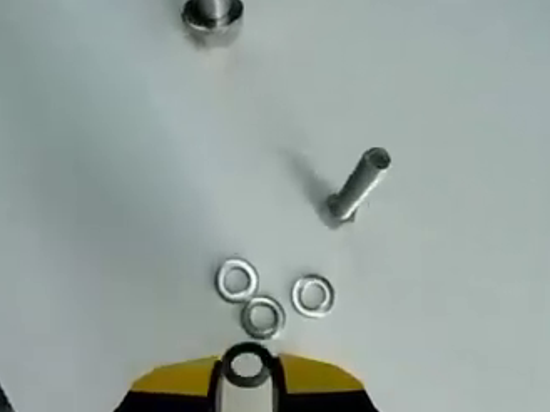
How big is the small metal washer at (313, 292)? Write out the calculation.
True span ≈ 1.9 cm
Opposite edges: (313, 275), (313, 317)
Span in pixels = 317 − 275 = 42 px
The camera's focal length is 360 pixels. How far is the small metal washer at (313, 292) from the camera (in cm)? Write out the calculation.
Depth = focal length × true span / span in pixels = 360 × 1.9 / 42 = 16.3 cm
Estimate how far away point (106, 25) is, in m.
0.206
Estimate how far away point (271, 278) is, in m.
0.152
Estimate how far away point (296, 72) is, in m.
0.185
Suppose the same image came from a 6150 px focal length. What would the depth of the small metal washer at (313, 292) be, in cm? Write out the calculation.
Depth = focal length × true span / span in pixels = 6150 × 1.9 / 42 = 278.2 cm
